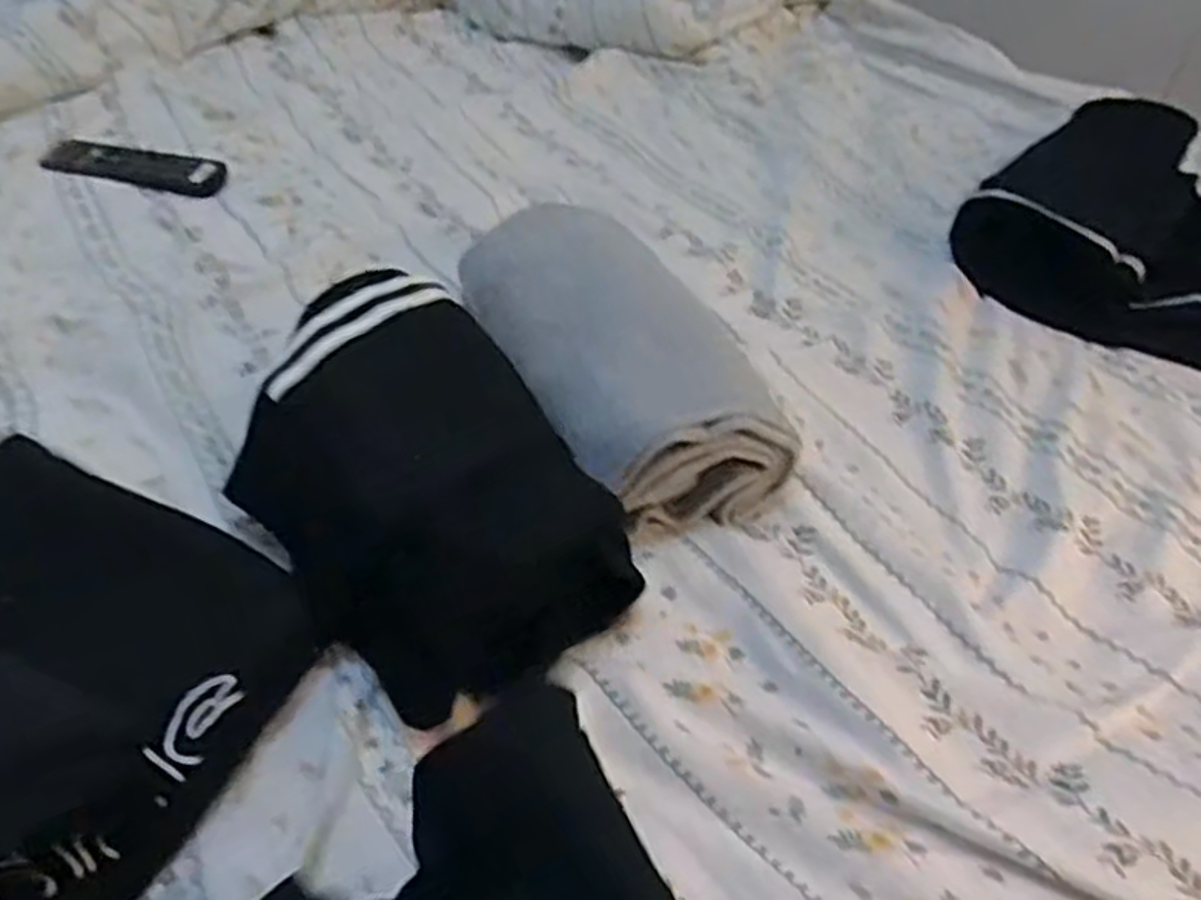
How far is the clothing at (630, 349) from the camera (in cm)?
59.9
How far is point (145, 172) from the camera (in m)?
0.835
